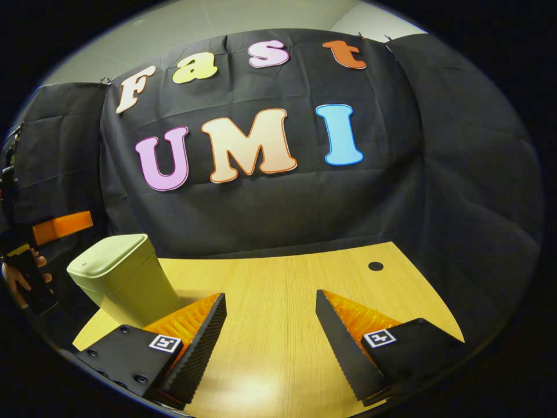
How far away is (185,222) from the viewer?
79.2 centimetres

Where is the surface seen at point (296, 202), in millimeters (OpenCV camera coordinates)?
(74, -29, 763)

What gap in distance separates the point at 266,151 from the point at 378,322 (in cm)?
69.3

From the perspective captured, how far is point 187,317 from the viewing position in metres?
0.092

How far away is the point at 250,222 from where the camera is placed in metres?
0.793

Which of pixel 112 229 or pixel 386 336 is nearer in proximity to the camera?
pixel 386 336

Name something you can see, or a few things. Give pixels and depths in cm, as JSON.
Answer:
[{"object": "pale green bin", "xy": [123, 282], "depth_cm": 24.8}, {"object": "bare wooden table", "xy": [274, 278], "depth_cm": 61.4}]

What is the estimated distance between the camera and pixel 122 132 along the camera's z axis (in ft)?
2.004

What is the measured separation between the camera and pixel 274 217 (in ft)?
2.576

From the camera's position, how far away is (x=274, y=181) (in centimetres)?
73.1

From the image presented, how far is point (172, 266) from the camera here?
29.66 inches

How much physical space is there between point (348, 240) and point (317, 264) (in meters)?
0.259

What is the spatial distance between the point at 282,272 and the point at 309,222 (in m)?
0.271

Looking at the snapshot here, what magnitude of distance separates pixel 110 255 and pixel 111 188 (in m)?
0.780

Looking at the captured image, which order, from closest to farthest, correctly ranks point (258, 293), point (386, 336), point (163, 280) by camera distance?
point (386, 336), point (163, 280), point (258, 293)

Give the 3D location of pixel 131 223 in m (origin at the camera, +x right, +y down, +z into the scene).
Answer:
(-0.792, 0.069, 0.812)

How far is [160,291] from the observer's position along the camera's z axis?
0.361 meters

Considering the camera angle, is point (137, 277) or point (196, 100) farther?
point (196, 100)
